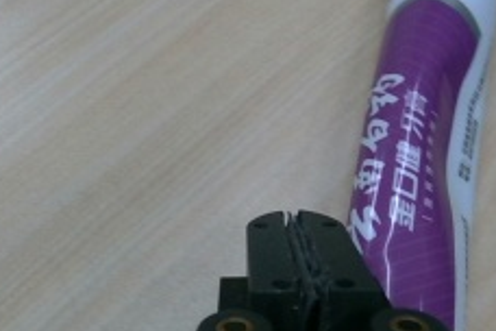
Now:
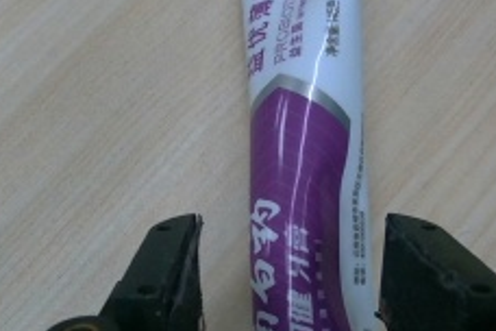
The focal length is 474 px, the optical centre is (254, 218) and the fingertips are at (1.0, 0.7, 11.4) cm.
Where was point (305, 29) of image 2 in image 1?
out of view
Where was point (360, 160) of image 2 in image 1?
[482, 74]
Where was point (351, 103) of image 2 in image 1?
[484, 17]
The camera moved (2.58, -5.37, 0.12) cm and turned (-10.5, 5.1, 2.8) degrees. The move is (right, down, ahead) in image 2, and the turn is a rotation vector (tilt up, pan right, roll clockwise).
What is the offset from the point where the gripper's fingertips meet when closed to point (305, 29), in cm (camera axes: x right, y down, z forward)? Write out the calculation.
Match in image 1: out of view, so can't triangulate
Depth by eye: about 13.4 cm
Right of the camera = (x - centre x) * depth / focal length = (305 - 254) * 13.4 / 474 = 1.4 cm
Down from the camera = (y - centre y) * depth / focal length = (29 - 218) * 13.4 / 474 = -5.3 cm
Offset = (right, down, depth) - fingertips = (1.4, -5.3, 13.4) - (1.0, 0.7, 11.4) = (0.4, -6.0, 2.0) cm
If I closed now, would that point be between the fingertips? no
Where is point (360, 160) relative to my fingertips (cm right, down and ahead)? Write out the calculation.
Match in image 1: (482, 74)
Lens distortion: small
Corrected for the turn = (482, 74) rotated by (10.5, -5.1, -2.8) degrees = (438, -31)
Parallax in y = -31 - 160 = -191 px
Pixels from centre = -31 - 218 = -249 px
Depth = (focal length * move down - pixels from centre * move ahead) / parallax = (474 * (-5.37) - (-249) * 0.12) / (-191) = (-2545.38 - (-29.88)) / (-191) = -2515.5 / (-191) = 13.2 cm
Right of the camera = (x - centre x) * depth / focal length = (360 - 254) * 13.2 / 474 = 3.0 cm
Down from the camera = (y - centre y) * depth / focal length = (160 - 218) * 13.2 / 474 = -1.6 cm
Offset = (right, down, depth) - fingertips = (3.0, -1.6, 13.2) - (1.0, 0.7, 11.4) = (2.0, -2.3, 1.8) cm
If I closed now, would that point be between the fingertips? no
